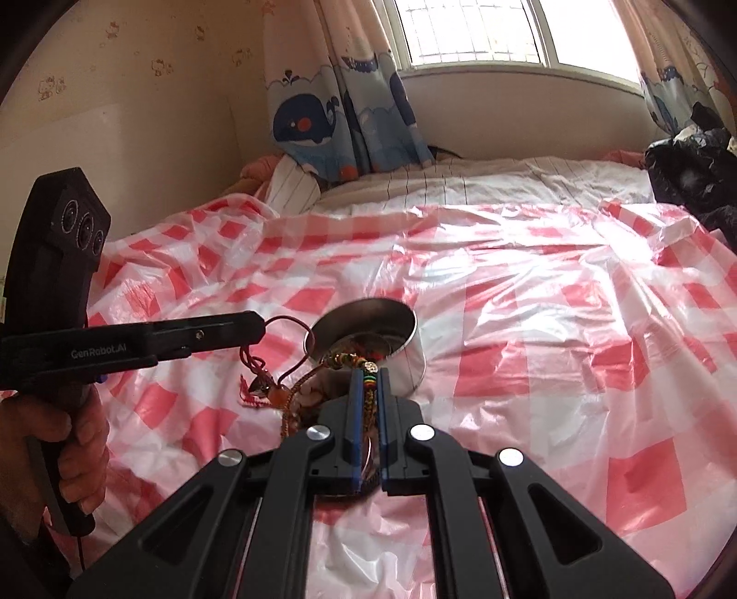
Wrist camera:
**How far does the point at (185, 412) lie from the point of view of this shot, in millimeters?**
That's 225 mm.

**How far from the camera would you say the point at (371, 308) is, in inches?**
Depth: 10.9 in.

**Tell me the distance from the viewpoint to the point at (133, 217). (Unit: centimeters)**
68.5 cm from the camera.

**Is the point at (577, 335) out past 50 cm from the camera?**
no

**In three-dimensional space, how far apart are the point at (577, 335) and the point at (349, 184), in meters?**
My estimate is 0.837 m.

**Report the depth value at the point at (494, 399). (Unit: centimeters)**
The depth is 18.2 cm.

